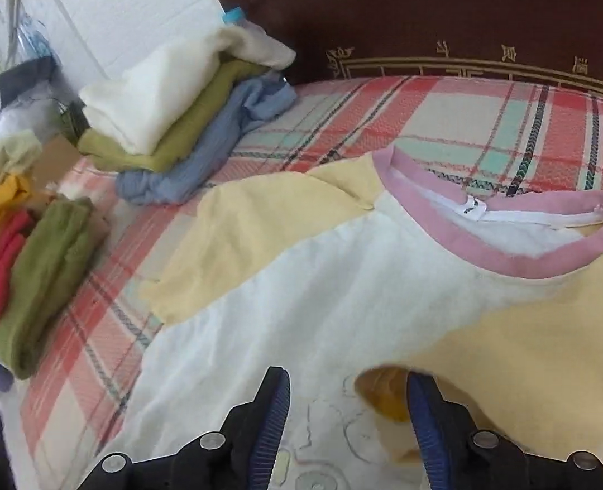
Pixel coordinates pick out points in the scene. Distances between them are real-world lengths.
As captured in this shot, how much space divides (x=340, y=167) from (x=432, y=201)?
68 millimetres

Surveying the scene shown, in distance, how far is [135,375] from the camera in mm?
229

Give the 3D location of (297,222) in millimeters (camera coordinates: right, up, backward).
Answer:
(-3, 16, -239)

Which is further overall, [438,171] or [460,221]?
[438,171]

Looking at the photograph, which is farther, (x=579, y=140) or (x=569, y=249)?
(x=579, y=140)

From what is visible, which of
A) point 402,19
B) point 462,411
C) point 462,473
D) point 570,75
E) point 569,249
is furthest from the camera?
point 402,19

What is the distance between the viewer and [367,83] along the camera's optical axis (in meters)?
0.363

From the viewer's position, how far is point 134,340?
0.833ft

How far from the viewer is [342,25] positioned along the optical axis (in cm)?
36.3

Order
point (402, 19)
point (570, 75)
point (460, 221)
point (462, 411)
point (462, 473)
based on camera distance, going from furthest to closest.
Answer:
point (402, 19)
point (570, 75)
point (460, 221)
point (462, 411)
point (462, 473)

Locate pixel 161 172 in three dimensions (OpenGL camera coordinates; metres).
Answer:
(-0.144, 0.076, -0.328)

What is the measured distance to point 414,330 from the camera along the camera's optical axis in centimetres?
16.0

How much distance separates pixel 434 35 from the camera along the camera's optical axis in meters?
0.303

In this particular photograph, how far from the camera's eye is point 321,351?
0.572 ft

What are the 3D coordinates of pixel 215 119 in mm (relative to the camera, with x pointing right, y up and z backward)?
(-97, 139, -355)

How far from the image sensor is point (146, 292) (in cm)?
25.2

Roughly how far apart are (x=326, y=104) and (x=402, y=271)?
0.251 meters

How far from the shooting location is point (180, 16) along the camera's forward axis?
513 millimetres

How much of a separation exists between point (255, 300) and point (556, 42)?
34.8 centimetres

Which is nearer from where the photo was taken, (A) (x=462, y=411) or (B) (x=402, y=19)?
(A) (x=462, y=411)

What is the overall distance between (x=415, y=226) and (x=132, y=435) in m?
0.225

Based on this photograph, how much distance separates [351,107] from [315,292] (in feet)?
0.729

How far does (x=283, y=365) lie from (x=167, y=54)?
0.317 meters
